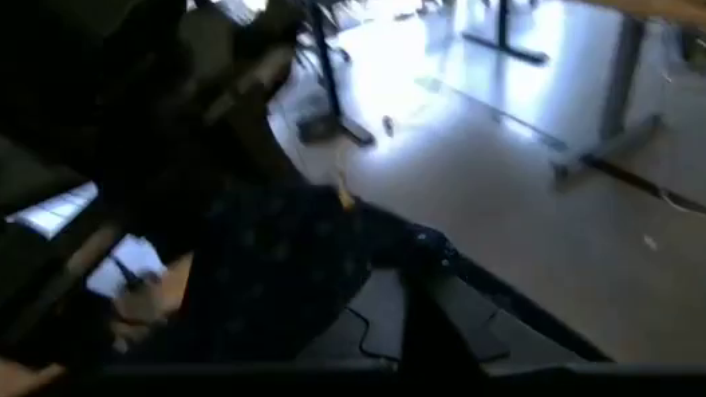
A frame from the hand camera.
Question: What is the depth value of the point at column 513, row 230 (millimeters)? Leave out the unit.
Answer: 1782

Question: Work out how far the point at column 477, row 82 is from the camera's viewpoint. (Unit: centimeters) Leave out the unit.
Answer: 276

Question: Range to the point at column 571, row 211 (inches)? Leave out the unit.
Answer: 71

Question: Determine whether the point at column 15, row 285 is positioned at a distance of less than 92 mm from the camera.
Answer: No.

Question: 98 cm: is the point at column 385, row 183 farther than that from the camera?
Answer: Yes.

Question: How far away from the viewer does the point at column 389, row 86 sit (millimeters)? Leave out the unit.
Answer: 2922

